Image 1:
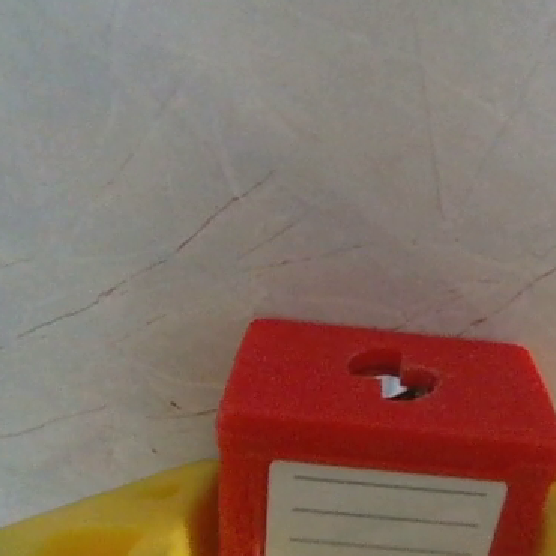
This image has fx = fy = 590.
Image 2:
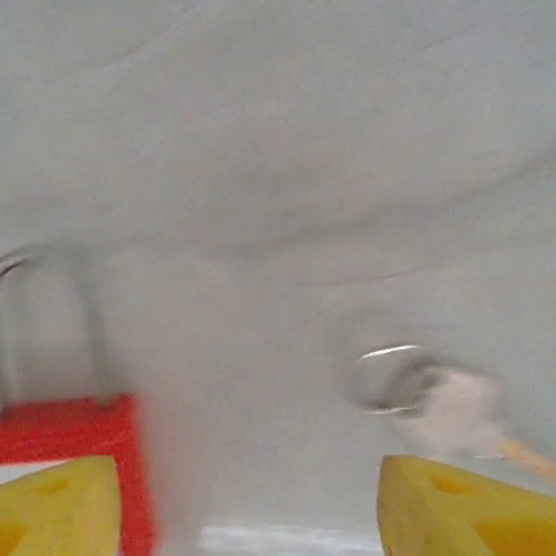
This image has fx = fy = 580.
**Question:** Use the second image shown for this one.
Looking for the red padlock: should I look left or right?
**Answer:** Left

